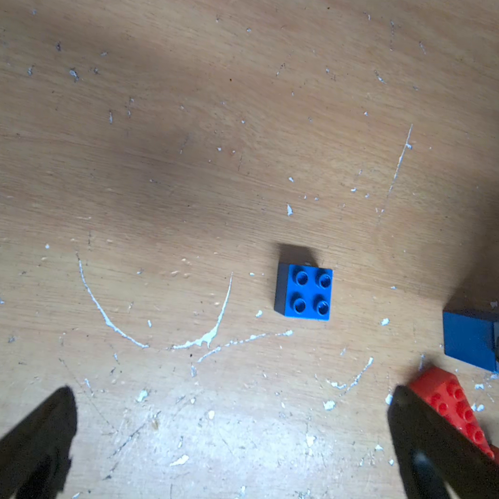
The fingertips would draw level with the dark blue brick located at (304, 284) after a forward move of eleven centimetres.
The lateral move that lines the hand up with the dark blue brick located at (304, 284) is five centimetres right.
